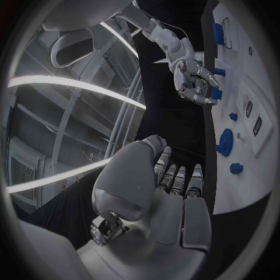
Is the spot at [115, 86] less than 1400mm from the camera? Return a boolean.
false
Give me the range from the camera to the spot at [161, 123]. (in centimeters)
143.7cm
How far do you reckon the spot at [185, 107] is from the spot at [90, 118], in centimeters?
221.7cm
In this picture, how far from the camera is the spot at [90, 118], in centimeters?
180.4cm
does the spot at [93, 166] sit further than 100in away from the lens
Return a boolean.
false
